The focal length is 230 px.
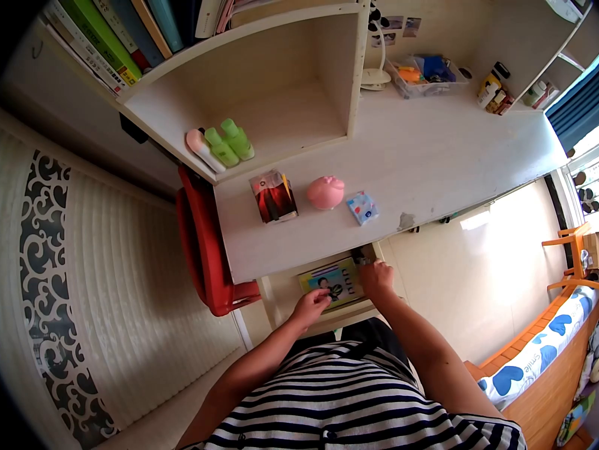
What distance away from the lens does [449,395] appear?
0.194 meters

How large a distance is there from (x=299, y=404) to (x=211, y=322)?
0.874 metres

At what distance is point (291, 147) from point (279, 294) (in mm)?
435

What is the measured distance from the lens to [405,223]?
535 mm

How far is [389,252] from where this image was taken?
1.304 meters

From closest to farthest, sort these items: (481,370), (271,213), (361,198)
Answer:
(271,213)
(361,198)
(481,370)

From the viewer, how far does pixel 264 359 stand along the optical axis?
1.224 ft

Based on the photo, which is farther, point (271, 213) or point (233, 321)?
point (233, 321)

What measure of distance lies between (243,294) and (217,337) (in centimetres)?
44.4

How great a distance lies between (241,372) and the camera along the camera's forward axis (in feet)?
1.121

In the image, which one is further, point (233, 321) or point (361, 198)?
point (233, 321)

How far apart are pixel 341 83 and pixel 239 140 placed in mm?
321

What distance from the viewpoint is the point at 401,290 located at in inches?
50.30

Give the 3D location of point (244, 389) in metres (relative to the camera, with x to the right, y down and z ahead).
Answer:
(-0.100, 0.278, 0.311)

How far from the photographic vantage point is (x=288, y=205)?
50.0cm

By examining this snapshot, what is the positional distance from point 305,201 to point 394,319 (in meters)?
0.351

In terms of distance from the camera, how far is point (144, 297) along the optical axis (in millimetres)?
616

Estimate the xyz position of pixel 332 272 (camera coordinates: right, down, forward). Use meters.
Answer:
(0.098, 0.143, 0.675)

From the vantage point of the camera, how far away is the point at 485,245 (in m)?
1.160

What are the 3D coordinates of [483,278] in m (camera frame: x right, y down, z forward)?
(1.189, 0.350, 1.119)

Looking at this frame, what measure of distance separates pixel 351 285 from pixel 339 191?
1.002 ft

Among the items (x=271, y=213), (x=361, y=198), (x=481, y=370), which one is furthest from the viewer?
(x=481, y=370)

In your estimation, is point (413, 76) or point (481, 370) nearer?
point (413, 76)
